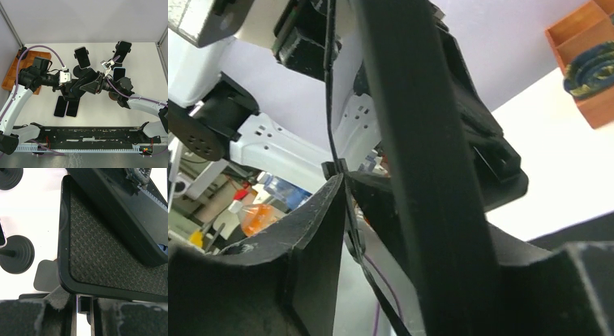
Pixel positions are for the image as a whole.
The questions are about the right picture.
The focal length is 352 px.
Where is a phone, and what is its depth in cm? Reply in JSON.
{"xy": [418, 133], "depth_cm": 5.5}
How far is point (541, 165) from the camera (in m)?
0.50
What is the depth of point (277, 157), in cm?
44.5
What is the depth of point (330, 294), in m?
0.10
